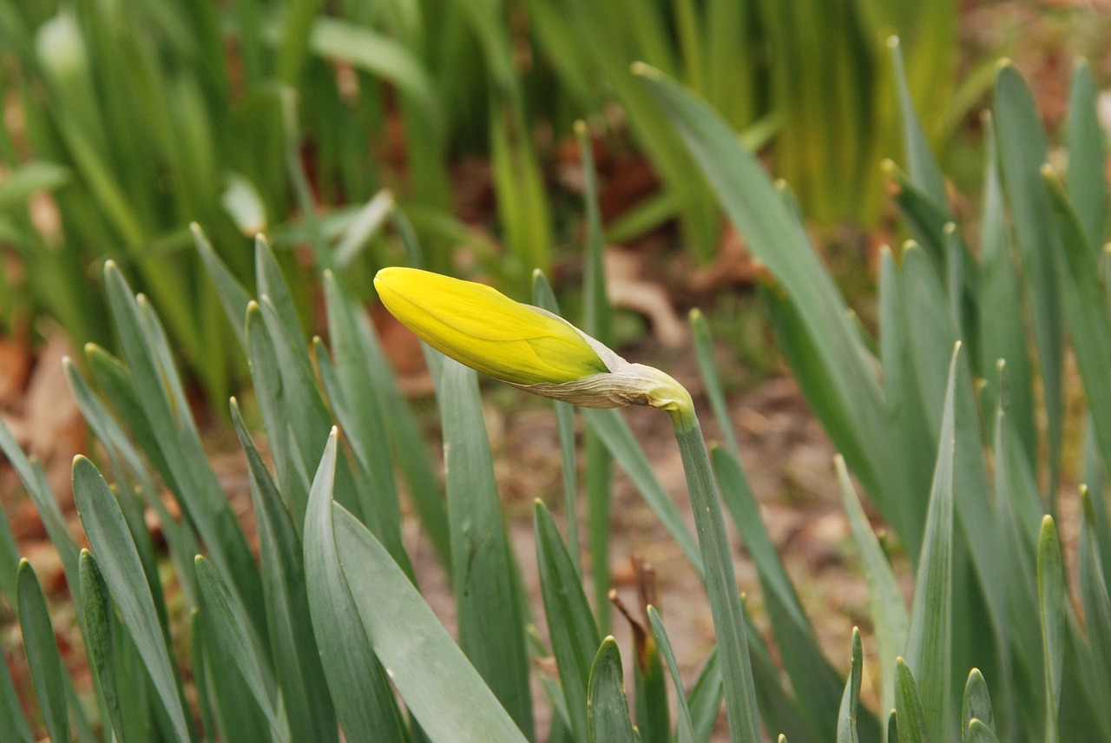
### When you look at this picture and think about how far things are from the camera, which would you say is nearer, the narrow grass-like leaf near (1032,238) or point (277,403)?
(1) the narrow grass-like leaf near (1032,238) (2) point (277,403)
2

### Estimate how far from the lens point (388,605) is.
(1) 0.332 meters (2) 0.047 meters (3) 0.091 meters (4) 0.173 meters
1

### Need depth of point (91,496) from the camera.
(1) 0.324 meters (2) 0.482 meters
1

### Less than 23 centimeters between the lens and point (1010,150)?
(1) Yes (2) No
2

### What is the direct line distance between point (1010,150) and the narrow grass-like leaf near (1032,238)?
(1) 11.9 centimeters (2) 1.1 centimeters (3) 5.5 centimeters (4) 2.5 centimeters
4

